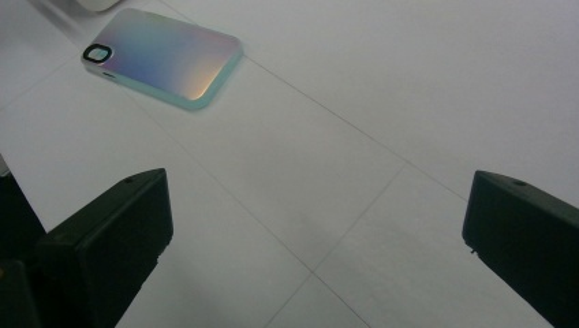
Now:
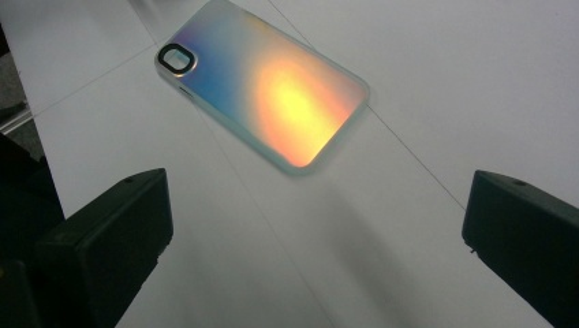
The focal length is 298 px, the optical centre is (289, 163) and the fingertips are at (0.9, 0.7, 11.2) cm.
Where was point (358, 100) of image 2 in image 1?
[233, 50]
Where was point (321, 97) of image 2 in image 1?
[206, 53]
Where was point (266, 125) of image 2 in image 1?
[169, 79]
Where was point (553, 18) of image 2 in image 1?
out of view
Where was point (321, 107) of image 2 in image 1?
[207, 59]
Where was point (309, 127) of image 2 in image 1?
[199, 73]
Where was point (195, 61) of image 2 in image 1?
[112, 51]
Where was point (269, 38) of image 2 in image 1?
[166, 25]
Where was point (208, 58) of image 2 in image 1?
[121, 47]
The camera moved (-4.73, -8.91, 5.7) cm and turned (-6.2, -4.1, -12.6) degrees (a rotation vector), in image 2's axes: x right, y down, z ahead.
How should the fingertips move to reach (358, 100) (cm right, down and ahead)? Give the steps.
Match in image 1: (233, 50)
Lens distortion: small
With the camera's turn undone = (233, 50) rotated by (6.2, 4.1, 12.6) degrees = (283, 5)
Shift in y = 5 − 100 = -95 px
Pixels from centre = 5 − 163 = -158 px
Depth = (focal length × move down − pixels from centre × move ahead) ÷ shift = (298 × (-8.91) − (-158) × 5.7) ÷ (-95) = (-2655.18 − (-900.6)) ÷ (-95) = -1754.58 ÷ (-95) = 18.5 cm
Right of the camera = (x − centre x) × depth ÷ focal length = (358 − 289) × 18.5 ÷ 298 = 4.3 cm
Down from the camera = (y − centre y) × depth ÷ focal length = (100 − 163) × 18.5 ÷ 298 = -3.9 cm
From the fingertips = (right, down, depth) − fingertips = (4.3, -3.9, 18.5) − (0.9, 0.7, 11.2) = (3.4, -4.6, 7.3) cm
Between the fingers? no
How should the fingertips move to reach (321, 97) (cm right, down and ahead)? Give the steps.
Match in image 1: (206, 53)
Lens distortion: small
With the camera's turn undone = (206, 53) rotated by (6.2, 4.1, 12.6) degrees = (255, 3)
Shift in y = 3 − 97 = -94 px
Pixels from centre = 3 − 163 = -160 px
Depth = (focal length × move down − pixels from centre × move ahead) ÷ shift = (298 × (-8.91) − (-160) × 5.7) ÷ (-94) = (-2655.18 − (-912)) ÷ (-94) = -1743.18 ÷ (-94) = 18.5 cm
Right of the camera = (x − centre x) × depth ÷ focal length = (321 − 289) × 18.5 ÷ 298 = 2.0 cm
Down from the camera = (y − centre y) × depth ÷ focal length = (97 − 163) × 18.5 ÷ 298 = -4.1 cm
From the fingertips = (right, down, depth) − fingertips = (2.0, -4.1, 18.5) − (0.9, 0.7, 11.2) = (1.1, -4.8, 7.3) cm
Between the fingers? no
